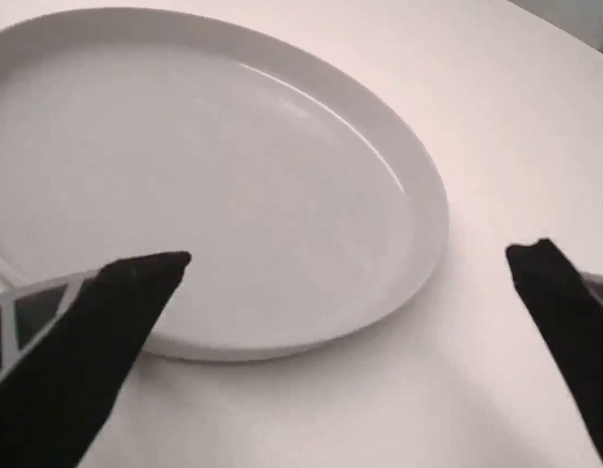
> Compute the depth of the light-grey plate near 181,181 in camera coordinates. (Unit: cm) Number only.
20
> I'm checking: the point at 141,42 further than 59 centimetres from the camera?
no
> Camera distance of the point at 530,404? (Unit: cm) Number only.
18
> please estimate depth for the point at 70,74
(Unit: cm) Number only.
22
